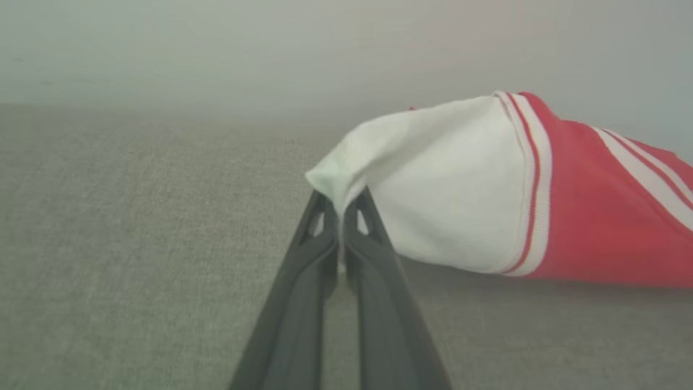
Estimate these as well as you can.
measured depth of the spot at 657,315 (millimetres)	219
measured depth of the spot at 220,1 (millimetres)	366
sensor-to-spot at 447,314 distance (millimetres)	191
the spot at 110,0 observed depth (millimetres)	362
Euclidean distance the spot at 657,315 to the spot at 447,314 (millimetres)	147
nearest pick (the spot at 202,366, the spot at 508,50)	spot at 202,366
the spot at 202,366 / the spot at 220,1 distance (millimetres)	359
